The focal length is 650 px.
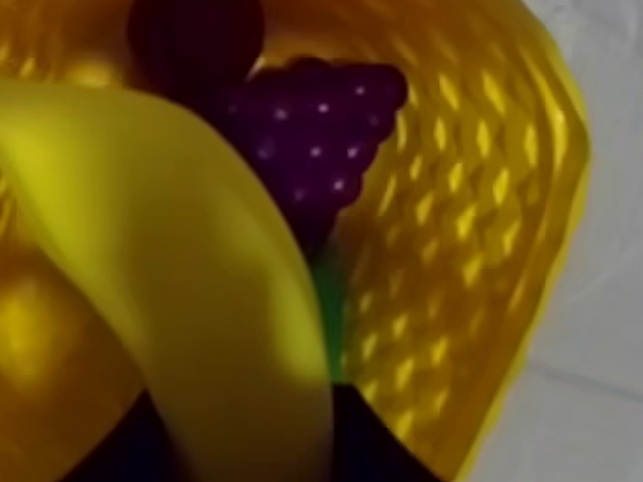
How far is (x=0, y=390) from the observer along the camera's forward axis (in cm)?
19.9

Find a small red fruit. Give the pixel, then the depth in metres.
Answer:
(194, 18), 0.186 metres

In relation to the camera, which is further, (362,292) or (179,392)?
(362,292)

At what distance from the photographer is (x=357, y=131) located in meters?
0.205

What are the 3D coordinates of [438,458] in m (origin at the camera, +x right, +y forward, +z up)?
(0.038, 0.194, -0.069)

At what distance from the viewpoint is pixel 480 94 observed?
0.201 metres

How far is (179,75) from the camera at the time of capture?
190 mm

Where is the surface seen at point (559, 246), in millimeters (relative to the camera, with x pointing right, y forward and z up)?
(68, 175, -1)

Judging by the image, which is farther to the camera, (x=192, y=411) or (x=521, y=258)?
(x=521, y=258)

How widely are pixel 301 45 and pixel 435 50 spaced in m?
0.047

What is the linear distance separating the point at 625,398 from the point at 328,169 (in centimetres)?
24.0

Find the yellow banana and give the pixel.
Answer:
[179, 268]

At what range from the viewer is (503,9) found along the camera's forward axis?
0.161 meters

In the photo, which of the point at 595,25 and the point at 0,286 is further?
the point at 595,25

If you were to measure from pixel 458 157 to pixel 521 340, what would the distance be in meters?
0.072

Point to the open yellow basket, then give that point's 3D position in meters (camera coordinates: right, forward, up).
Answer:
(493, 200), at (0.056, 0.205, 0.013)

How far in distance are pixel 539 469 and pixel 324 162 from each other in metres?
0.224

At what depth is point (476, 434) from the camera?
182 millimetres

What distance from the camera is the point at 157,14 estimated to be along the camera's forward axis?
0.605 feet

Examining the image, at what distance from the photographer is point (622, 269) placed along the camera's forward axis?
307 mm
